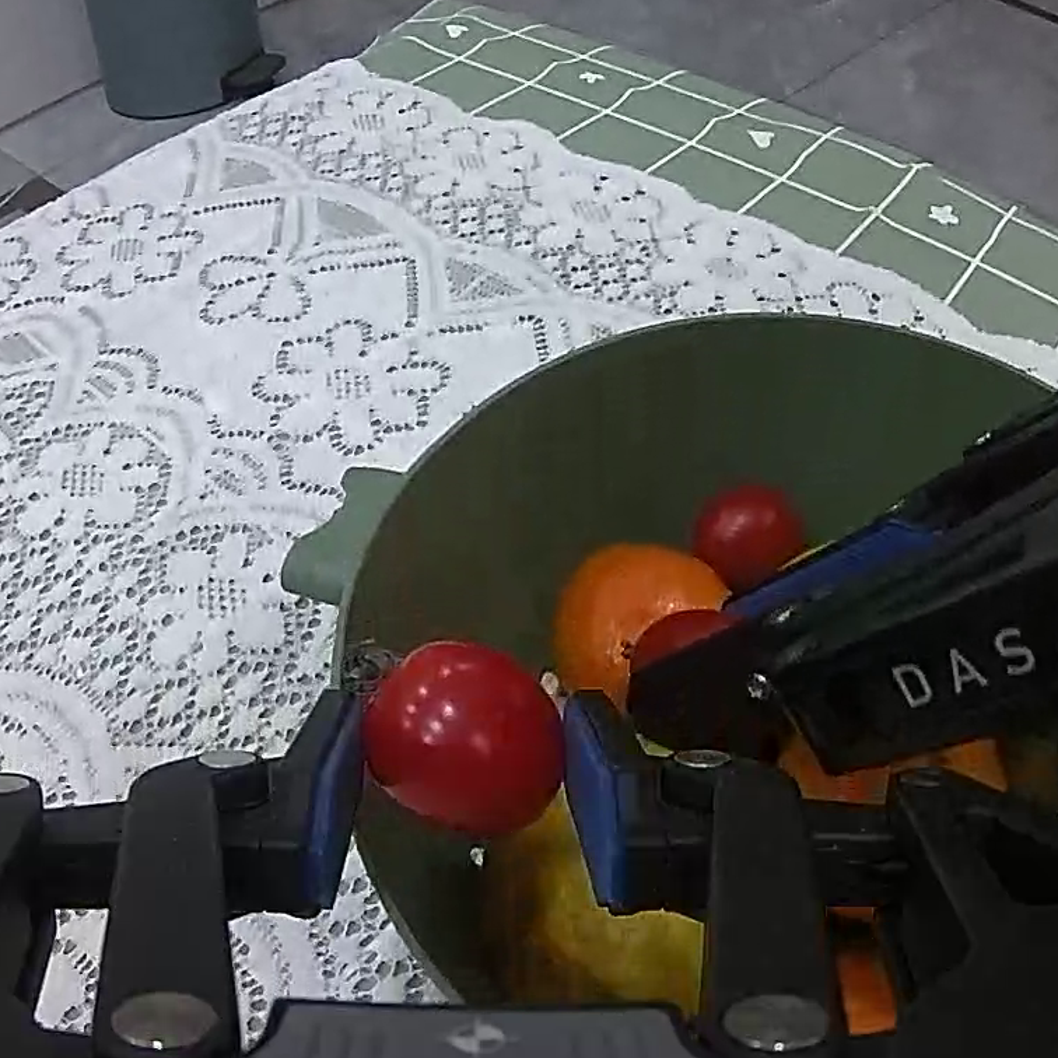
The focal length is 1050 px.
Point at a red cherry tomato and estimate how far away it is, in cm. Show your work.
Pixel: (465, 736)
Endpoints: (419, 814), (516, 663)
Apparent size = sqrt((516 - 419)^2 + (814 - 663)^2) = 179 px
True size ≈ 2.6 cm
Depth = focal length * true size / apparent size = 1050 * 2.6 / 179 = 15.3 cm
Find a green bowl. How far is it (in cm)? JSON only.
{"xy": [605, 447], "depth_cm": 25.0}
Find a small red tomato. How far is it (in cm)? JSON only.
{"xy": [745, 528], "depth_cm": 25.7}
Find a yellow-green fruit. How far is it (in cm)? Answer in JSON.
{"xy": [557, 952], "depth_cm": 17.2}
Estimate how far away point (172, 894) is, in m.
0.076
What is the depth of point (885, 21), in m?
1.610
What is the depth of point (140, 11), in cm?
129.0
